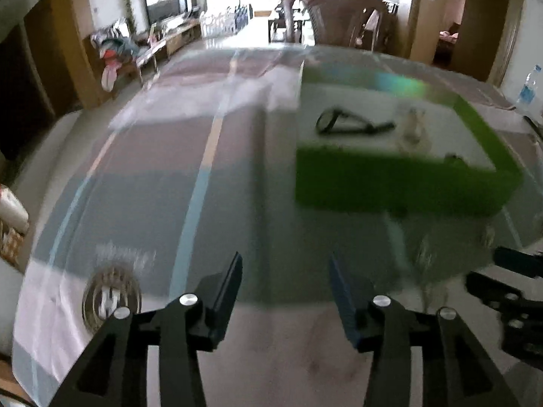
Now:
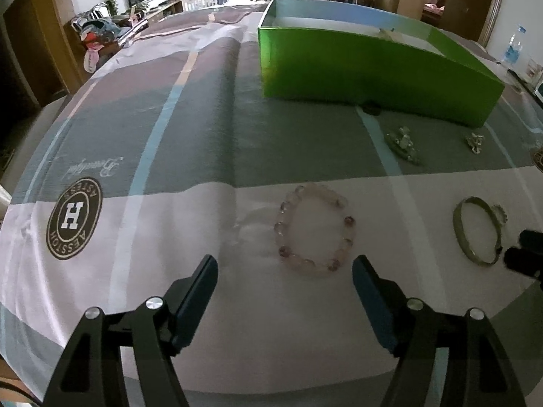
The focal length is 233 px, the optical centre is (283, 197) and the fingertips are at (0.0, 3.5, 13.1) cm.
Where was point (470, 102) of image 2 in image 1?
[490, 194]
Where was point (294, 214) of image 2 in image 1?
[322, 335]
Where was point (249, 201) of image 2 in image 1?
[284, 322]
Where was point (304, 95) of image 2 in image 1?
[333, 204]
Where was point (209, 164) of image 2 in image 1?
[246, 282]
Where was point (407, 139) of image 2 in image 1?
[426, 254]
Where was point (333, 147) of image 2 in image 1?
[359, 267]
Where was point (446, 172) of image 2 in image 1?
[458, 276]
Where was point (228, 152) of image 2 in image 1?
[262, 270]
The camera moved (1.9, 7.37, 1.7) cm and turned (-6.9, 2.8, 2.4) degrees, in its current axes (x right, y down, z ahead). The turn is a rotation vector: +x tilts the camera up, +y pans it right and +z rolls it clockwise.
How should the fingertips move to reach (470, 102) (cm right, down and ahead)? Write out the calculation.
Match in image 1: (490, 194)
Lens distortion: too large to triangulate
Estimated depth ≈ 17.9 cm
Right of the camera ≈ 20.9 cm
Down from the camera ≈ -10.6 cm
Offset = (right, down, depth) − fingertips = (20.9, -10.6, 17.9) − (0.0, 3.5, 13.1) = (20.9, -14.1, 4.8) cm
Is that point where the fingertips would close? no
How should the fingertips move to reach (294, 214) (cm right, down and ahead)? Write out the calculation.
Match in image 1: (322, 335)
Lens distortion: too large to triangulate
Estimated depth ≈ 14.8 cm
Right of the camera = (x − centre x) × depth / focal length = (294 − 283) × 14.8 / 233 = 0.7 cm
Down from the camera = (y − centre y) × depth / focal length = (214 − 197) × 14.8 / 233 = 1.1 cm
Offset = (right, down, depth) − fingertips = (0.7, 1.1, 14.8) − (0.0, 3.5, 13.1) = (0.7, -2.4, 1.7) cm
Is that point where the fingertips would close? no
